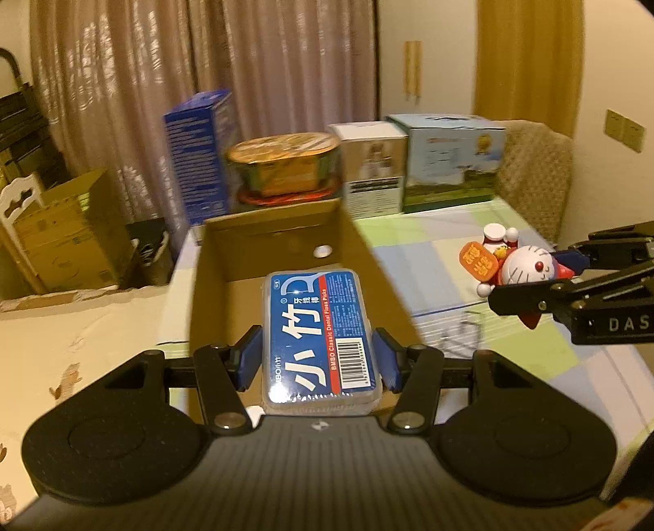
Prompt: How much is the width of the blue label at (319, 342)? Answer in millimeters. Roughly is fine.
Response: 46

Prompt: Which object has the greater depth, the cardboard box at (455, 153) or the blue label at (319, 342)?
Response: cardboard box

